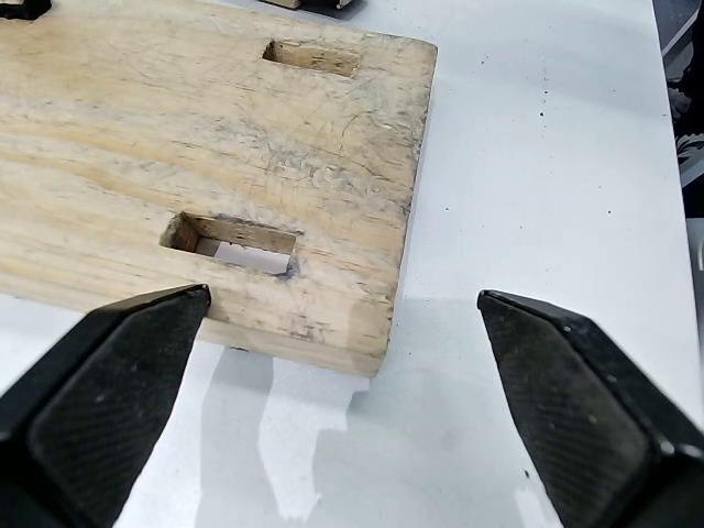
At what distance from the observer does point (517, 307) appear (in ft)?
0.281

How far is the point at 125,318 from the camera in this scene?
0.077m

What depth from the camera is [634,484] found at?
0.366ft
